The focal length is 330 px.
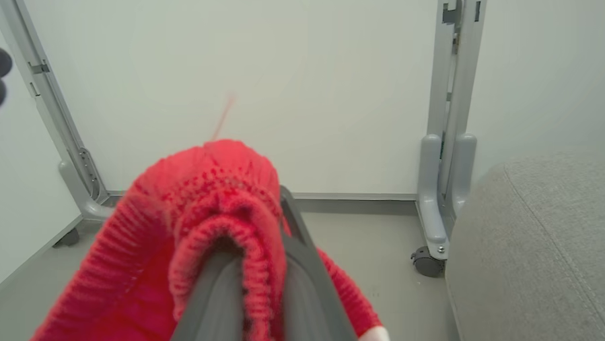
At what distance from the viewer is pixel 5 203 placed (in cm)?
66.1

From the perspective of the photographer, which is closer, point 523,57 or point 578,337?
point 578,337

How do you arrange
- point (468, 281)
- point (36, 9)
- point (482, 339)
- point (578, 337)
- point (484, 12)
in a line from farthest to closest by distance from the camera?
point (36, 9) → point (484, 12) → point (468, 281) → point (482, 339) → point (578, 337)

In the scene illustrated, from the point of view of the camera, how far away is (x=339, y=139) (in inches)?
31.79

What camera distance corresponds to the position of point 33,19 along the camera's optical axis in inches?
28.80

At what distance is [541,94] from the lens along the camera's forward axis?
0.704 m

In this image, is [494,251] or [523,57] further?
[523,57]

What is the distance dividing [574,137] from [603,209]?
1.550 ft

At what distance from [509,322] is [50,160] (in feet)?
3.178

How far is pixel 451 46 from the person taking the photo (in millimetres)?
685

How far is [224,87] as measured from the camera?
77.4 cm

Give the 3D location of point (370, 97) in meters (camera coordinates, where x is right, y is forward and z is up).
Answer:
(0.145, 0.749, 0.159)

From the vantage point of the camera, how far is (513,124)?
739mm

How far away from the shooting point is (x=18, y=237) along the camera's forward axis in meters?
0.695

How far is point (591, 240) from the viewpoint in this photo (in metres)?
0.327

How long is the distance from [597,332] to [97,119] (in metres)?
1.030

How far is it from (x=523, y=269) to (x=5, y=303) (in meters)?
1.050

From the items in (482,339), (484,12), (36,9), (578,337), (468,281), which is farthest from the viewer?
(36,9)

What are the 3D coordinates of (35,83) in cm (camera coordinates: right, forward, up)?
(-65.8, 71.9, 21.7)

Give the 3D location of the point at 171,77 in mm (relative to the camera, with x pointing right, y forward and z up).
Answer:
(-320, 775, 229)

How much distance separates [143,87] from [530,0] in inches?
32.59

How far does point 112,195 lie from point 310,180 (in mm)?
640
